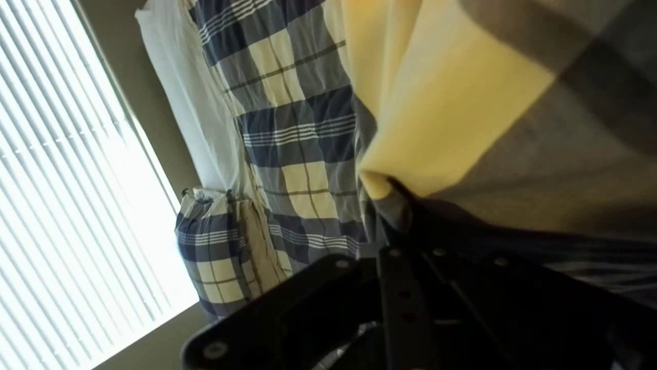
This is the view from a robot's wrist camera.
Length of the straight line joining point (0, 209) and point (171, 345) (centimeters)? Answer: 91.3 cm
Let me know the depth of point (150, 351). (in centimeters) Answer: 175.1 cm
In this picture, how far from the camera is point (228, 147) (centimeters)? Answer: 129.5 cm
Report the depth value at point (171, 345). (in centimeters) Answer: 180.8 cm
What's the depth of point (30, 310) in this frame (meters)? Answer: 1.493 m
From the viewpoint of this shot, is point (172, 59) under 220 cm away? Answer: Yes
